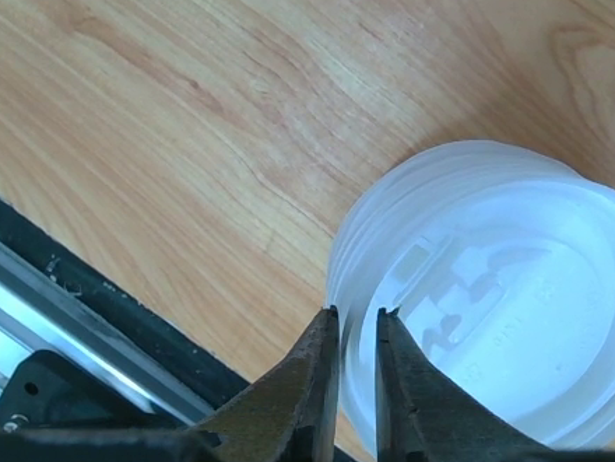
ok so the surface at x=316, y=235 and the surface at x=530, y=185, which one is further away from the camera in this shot the surface at x=316, y=235
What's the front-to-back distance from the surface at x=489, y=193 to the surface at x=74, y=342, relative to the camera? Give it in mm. about 112 mm
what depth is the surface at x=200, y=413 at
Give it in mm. about 264 mm
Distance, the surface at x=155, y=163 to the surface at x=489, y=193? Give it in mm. about 124 mm
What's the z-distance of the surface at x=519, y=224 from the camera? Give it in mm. about 152 mm
